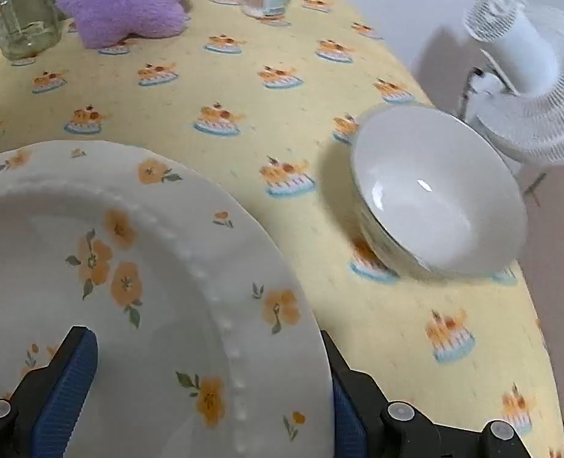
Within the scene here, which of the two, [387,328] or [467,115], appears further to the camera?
[467,115]

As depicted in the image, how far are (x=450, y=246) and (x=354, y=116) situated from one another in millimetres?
144

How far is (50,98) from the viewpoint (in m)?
0.294

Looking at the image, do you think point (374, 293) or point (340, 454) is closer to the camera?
point (340, 454)

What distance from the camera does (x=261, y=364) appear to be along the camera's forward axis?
9.2cm

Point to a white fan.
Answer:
[536, 72]

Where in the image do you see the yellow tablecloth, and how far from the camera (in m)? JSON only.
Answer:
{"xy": [232, 90], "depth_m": 0.318}

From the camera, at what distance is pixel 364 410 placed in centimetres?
8.1

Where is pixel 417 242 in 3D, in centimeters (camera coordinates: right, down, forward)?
(9.4, 0.8, 24.7)

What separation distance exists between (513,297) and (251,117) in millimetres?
263

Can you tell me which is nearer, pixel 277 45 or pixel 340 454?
pixel 340 454

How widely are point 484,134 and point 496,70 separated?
0.525 ft

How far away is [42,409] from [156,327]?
0.050m

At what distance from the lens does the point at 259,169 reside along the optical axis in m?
0.278

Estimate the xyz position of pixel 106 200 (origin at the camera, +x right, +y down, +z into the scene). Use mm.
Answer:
(-58, -10, 114)

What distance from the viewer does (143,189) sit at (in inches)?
4.56

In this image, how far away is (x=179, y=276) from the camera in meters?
0.107

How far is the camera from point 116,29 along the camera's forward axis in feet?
1.052

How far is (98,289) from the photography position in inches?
4.75
